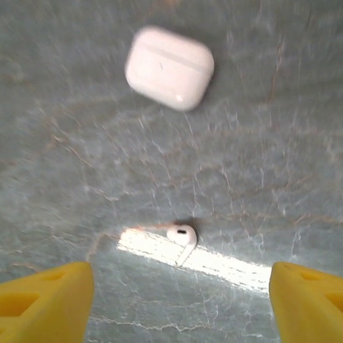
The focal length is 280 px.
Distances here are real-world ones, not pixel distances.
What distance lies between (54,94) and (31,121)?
3.6 cm

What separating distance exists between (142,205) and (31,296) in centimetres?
15.3

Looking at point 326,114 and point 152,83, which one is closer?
point 326,114

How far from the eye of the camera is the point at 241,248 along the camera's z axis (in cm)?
19.8

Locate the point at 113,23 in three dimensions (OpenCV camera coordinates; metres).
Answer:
(-0.045, -0.114, 0.214)

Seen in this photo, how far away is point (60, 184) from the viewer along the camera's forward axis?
9.91 inches

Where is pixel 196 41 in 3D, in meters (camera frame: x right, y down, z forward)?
(0.018, -0.090, 0.192)

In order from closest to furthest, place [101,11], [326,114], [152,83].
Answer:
1. [326,114]
2. [152,83]
3. [101,11]

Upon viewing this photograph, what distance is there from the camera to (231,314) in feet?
0.678

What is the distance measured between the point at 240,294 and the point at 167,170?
0.106m

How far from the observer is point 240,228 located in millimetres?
196

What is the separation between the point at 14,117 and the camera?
0.262 metres

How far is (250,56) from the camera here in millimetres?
181

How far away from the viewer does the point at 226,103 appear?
190 millimetres

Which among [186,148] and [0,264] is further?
[0,264]

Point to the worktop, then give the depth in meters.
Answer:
(320, 143), 0.172 meters

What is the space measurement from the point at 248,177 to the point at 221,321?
112 mm

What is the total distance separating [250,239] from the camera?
19.5 centimetres
